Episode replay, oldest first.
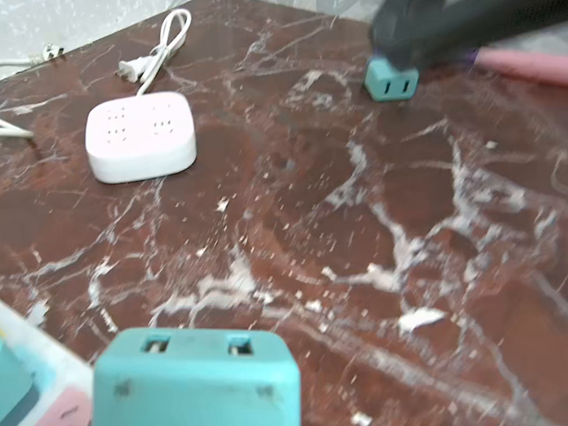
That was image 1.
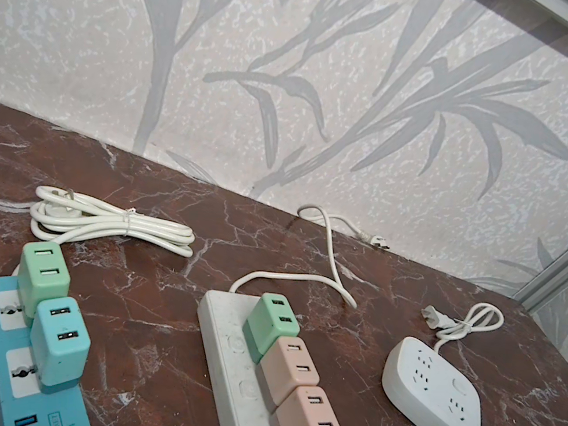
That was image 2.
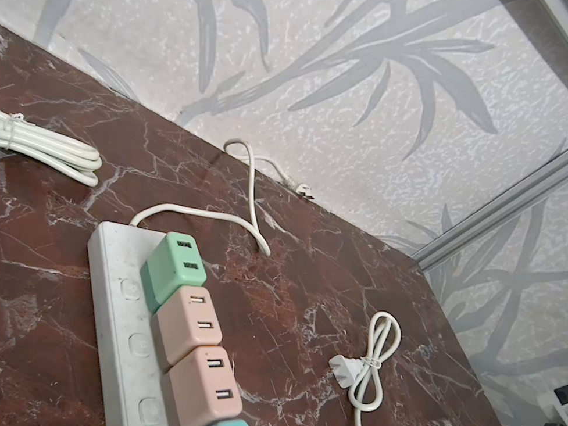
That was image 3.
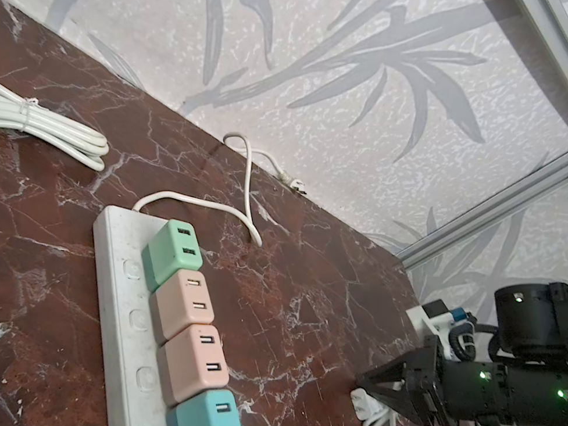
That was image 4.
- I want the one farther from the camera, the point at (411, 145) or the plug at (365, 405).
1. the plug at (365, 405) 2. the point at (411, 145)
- 2
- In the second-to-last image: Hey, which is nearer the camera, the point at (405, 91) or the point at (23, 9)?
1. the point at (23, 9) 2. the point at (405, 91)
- 1
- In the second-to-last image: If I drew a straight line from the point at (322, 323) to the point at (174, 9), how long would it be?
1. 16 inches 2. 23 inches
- 1
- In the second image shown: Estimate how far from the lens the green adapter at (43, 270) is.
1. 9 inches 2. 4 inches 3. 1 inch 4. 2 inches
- 1
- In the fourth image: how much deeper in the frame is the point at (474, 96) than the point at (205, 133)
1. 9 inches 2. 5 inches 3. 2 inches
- 2
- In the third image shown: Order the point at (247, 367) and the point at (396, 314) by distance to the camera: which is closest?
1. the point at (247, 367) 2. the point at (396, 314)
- 1
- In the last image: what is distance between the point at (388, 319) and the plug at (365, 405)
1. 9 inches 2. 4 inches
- 1
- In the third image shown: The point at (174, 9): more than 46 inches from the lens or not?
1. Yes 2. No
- 2
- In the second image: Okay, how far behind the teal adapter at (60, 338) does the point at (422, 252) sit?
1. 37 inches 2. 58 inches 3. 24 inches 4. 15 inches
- 3
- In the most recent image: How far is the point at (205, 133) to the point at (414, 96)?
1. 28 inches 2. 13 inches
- 2
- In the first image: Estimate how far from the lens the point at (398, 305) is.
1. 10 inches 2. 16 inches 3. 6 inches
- 1
